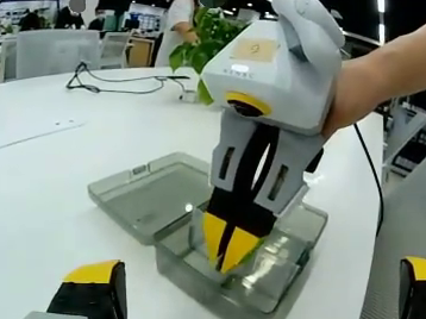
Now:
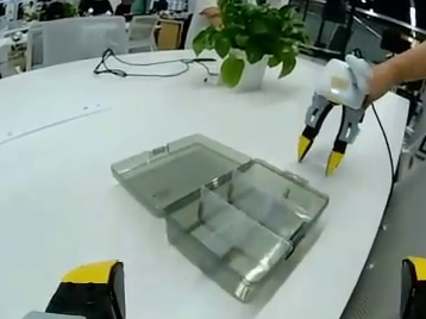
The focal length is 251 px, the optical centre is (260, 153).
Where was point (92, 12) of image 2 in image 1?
[66, 26]
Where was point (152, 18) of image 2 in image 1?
[124, 36]
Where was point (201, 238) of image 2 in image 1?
[196, 265]
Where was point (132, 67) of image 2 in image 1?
[106, 83]
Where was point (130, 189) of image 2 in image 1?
[110, 213]
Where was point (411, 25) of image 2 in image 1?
[379, 42]
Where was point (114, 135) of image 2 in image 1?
[89, 152]
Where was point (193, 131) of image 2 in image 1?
[173, 149]
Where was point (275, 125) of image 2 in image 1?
hidden
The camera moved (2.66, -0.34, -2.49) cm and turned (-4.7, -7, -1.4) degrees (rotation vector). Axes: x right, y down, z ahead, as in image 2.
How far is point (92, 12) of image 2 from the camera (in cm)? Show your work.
Same point in image 1: (66, 26)
Lens distortion: too large to triangulate
Depth ≈ 268.8 cm
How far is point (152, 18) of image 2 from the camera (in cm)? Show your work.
Same point in image 1: (124, 36)
Lens distortion: too large to triangulate
Depth ≈ 243.8 cm
